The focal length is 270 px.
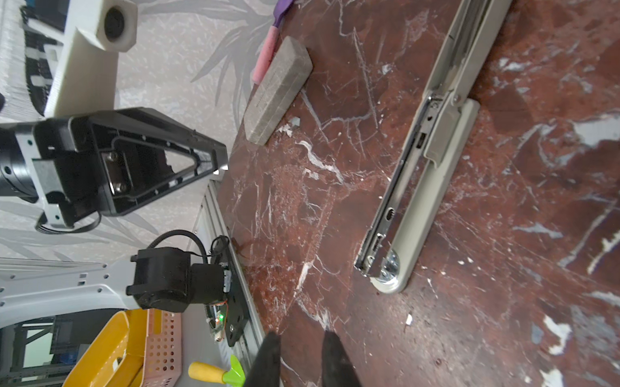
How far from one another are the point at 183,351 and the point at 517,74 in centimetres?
76.8

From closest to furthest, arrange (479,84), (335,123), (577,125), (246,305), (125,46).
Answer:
(577,125) → (125,46) → (479,84) → (335,123) → (246,305)

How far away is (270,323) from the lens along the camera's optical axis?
0.37 metres

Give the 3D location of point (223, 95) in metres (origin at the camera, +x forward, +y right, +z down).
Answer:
(0.652, -0.213, -0.224)

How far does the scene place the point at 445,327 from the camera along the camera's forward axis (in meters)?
0.19

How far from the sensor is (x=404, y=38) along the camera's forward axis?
267 millimetres

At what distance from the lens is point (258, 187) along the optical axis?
1.558 ft

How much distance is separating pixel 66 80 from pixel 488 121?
0.28 meters

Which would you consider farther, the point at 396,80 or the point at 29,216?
the point at 29,216

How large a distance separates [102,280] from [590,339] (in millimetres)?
489

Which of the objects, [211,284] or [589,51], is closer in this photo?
[589,51]

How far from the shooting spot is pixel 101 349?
711 mm

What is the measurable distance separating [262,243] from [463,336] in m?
0.30

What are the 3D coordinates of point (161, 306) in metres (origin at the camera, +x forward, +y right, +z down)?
(0.403, -0.223, 0.158)

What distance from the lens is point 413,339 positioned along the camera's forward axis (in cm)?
21.1

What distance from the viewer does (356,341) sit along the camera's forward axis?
0.826 feet

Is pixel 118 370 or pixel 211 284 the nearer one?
pixel 211 284

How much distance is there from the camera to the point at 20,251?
616 millimetres

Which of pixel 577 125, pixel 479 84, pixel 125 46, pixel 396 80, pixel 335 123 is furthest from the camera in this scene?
pixel 335 123

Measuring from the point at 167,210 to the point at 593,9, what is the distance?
0.80 metres

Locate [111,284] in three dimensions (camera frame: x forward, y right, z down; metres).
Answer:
(0.372, -0.279, 0.120)

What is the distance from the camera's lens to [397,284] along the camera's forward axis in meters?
0.22

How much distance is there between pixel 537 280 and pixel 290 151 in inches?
12.19
